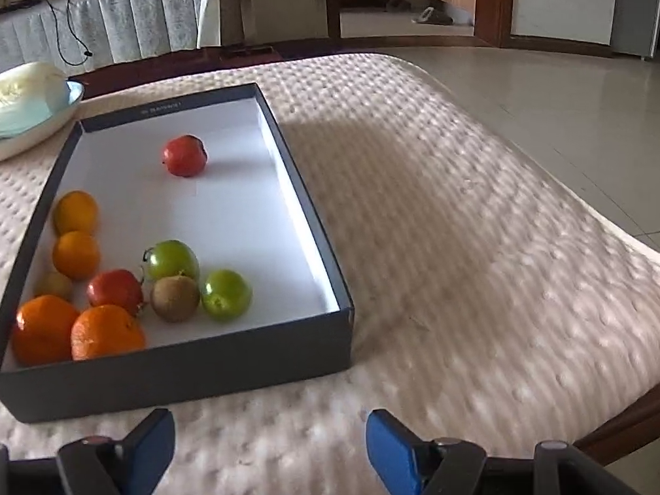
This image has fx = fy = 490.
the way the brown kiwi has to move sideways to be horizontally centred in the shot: right.
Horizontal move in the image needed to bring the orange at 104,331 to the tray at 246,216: right.
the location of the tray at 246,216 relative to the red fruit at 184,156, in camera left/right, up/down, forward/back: 0.05 m right, 0.05 m down and 0.03 m back
